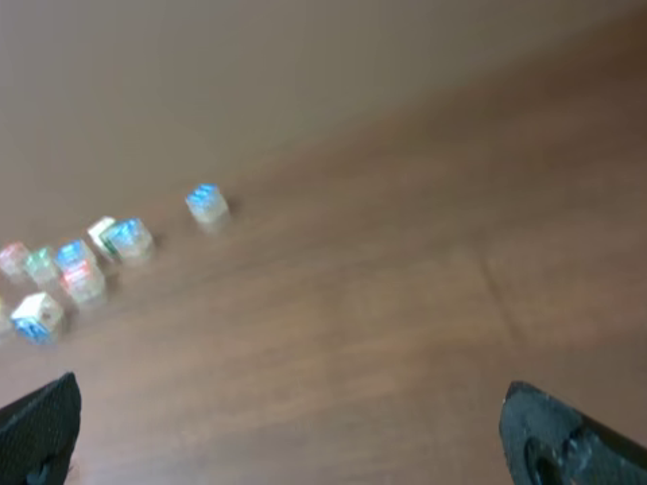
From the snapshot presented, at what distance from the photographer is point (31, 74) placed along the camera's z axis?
0.474 meters

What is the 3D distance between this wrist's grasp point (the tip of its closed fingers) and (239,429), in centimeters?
19.0

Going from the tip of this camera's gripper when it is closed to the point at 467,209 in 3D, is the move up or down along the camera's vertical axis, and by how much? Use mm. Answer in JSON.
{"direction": "up", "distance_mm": 60}

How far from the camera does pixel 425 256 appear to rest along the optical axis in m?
0.325

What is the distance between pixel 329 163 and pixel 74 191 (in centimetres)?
35.2

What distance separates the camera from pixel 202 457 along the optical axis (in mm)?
254

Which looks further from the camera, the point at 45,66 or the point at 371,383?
the point at 45,66

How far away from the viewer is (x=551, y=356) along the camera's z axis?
23.6 centimetres

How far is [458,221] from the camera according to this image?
13.50 inches

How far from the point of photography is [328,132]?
55.8 centimetres

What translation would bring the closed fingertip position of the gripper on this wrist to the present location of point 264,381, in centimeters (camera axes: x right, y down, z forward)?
(-3.1, 5.6, 18.8)

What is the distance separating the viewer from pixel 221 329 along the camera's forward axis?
33.7 centimetres

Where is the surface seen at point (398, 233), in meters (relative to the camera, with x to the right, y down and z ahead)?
(0.059, -0.007, 0.355)

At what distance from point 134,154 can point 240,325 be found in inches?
13.07

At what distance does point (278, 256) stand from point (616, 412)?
0.258 meters

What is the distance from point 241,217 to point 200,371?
0.194m

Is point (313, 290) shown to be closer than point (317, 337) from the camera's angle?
No

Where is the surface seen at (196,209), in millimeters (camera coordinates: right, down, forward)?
(-140, -36, 472)

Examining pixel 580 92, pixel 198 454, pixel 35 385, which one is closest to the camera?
pixel 198 454

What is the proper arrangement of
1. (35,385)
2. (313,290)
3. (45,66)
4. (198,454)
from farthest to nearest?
1. (45,66)
2. (35,385)
3. (313,290)
4. (198,454)

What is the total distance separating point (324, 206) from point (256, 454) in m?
0.239

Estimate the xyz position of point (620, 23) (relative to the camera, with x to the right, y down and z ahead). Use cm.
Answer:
(33.6, -24.9, 51.7)

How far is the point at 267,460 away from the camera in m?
0.241

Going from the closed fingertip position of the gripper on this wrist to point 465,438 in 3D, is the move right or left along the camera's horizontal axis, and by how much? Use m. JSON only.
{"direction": "right", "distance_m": 0.076}

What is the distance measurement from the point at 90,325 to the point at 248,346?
189 mm

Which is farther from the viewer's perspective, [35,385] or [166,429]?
[35,385]

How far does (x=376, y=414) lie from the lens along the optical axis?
0.242m
